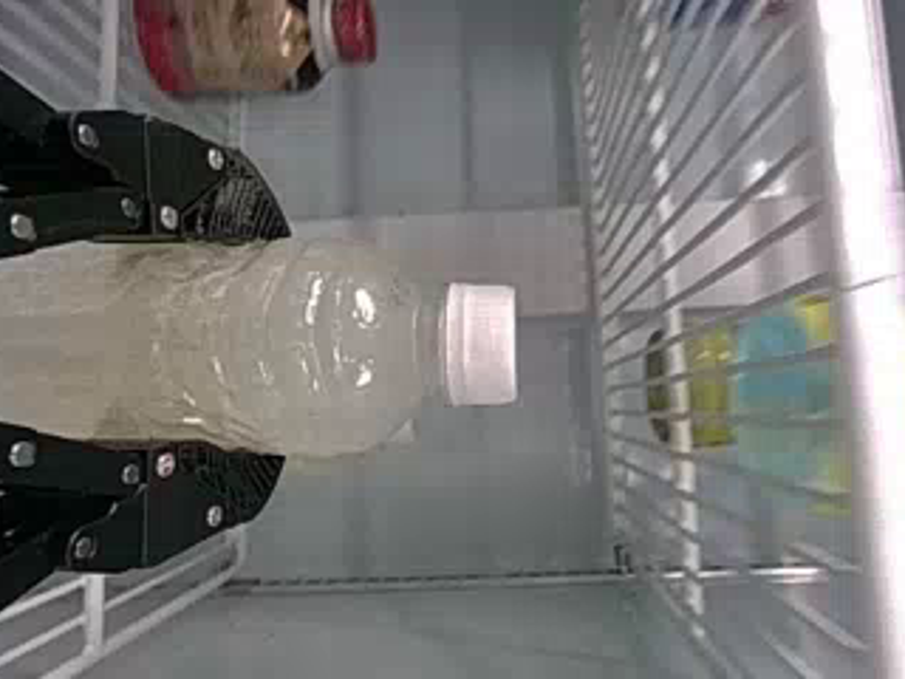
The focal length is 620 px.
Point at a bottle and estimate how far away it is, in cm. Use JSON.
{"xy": [222, 46], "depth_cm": 33.9}
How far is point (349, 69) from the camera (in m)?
0.516
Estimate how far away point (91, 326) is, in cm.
14.4
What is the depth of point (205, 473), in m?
0.144
